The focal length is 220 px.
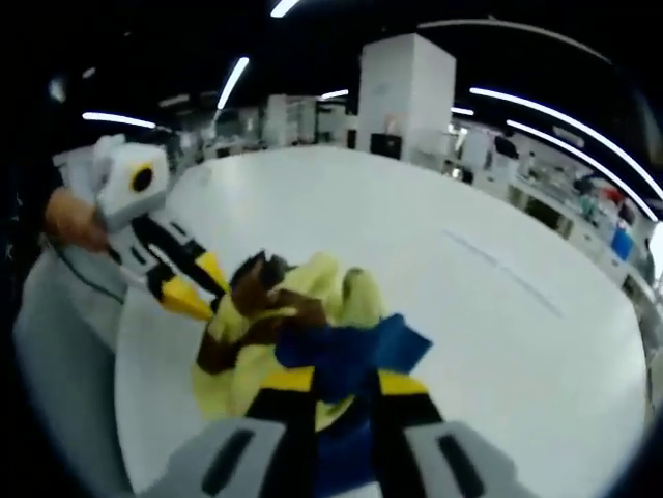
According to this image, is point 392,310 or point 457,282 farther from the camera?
point 457,282

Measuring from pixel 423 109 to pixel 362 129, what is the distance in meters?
0.964

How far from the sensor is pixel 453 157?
2.010 metres

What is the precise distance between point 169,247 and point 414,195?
547 mm

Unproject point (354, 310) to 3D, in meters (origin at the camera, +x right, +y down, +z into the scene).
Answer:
(0.011, 0.034, 0.172)

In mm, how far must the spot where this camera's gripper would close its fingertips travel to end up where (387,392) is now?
44

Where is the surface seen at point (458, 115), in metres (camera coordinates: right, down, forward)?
(2.860, -3.724, 3.741)

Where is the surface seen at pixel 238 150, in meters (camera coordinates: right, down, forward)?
(-2.265, -2.621, 3.943)

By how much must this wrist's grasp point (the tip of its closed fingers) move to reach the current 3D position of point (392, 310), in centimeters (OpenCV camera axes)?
(4.3, -1.1, 9.6)

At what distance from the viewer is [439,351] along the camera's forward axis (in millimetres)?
181

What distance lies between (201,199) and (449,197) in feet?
2.406

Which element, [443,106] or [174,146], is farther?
[174,146]

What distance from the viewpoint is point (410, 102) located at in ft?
6.462

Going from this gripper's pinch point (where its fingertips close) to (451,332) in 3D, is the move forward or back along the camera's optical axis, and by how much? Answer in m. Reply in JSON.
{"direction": "forward", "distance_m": 0.070}

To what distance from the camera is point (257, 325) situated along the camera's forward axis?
13.0 cm

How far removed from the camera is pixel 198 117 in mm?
3573

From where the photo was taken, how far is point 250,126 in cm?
435.9

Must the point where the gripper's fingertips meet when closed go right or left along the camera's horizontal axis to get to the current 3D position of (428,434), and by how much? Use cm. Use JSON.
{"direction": "right", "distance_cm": 1.7}

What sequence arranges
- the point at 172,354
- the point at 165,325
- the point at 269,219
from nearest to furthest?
the point at 172,354 < the point at 165,325 < the point at 269,219

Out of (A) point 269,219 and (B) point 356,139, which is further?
(B) point 356,139

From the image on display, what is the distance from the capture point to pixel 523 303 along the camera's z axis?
0.224 m

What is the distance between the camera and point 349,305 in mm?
176

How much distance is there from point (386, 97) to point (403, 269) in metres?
3.010

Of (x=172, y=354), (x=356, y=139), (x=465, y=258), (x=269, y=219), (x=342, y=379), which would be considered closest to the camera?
(x=342, y=379)

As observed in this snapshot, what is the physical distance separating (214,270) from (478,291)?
1.015ft

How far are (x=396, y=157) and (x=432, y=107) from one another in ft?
3.310

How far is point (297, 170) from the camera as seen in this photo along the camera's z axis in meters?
0.745
